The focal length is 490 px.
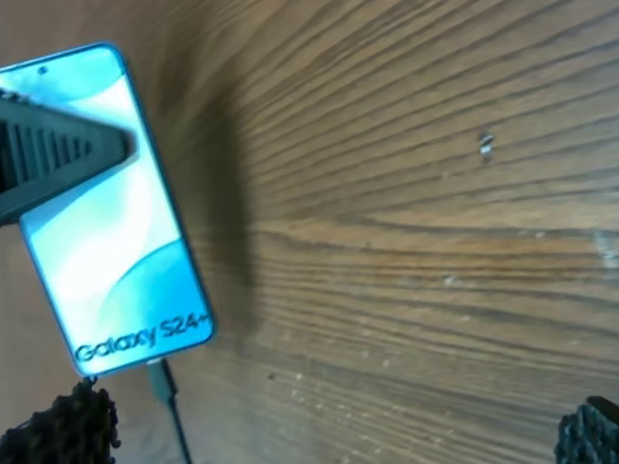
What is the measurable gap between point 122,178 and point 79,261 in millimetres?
48

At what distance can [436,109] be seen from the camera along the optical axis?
0.191 metres

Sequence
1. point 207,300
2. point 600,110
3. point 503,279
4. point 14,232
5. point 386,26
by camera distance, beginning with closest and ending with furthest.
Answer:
point 600,110
point 503,279
point 386,26
point 207,300
point 14,232

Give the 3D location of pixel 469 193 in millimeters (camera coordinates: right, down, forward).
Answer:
(61, -15, 182)

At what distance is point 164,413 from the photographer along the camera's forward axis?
1.281ft

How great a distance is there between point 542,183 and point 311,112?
12.5 cm

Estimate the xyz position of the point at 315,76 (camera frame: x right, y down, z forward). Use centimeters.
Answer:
(0.4, -7.7, 24.4)

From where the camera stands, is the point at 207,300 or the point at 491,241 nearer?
the point at 491,241

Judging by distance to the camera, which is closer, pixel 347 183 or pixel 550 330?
pixel 550 330

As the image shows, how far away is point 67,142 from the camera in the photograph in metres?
0.239

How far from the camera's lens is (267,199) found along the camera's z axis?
0.911ft

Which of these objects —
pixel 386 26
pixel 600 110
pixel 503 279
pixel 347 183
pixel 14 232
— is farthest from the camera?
pixel 14 232

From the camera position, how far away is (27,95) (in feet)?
0.795

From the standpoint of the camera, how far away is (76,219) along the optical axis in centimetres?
25.1

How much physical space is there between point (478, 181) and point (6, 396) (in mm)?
794

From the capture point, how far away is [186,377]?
36.2cm

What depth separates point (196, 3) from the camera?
32.6 cm

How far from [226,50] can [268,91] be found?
53 millimetres

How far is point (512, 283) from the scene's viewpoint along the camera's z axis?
0.557 ft

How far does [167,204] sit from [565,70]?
0.187m

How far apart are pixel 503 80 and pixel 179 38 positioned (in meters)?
0.249

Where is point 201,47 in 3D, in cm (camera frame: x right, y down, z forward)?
(-6.9, -11.9, 32.4)
